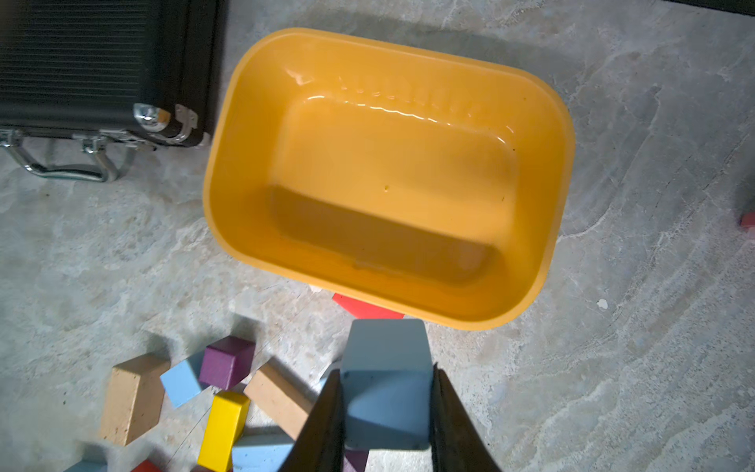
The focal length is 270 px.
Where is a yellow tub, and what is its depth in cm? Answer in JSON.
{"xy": [389, 169], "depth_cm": 24.6}
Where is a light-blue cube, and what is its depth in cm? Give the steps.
Position in the image: (182, 384)
Endpoints: (178, 363), (198, 393)
Apparent size = sqrt((198 - 178)^2 + (393 - 363)^2) = 36 px
True size: about 3.0 cm
Depth = focal length * true size / apparent size = 270 * 3.0 / 36 = 22.5 cm
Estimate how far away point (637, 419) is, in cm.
22.0
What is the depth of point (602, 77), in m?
0.24
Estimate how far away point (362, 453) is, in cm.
22.6
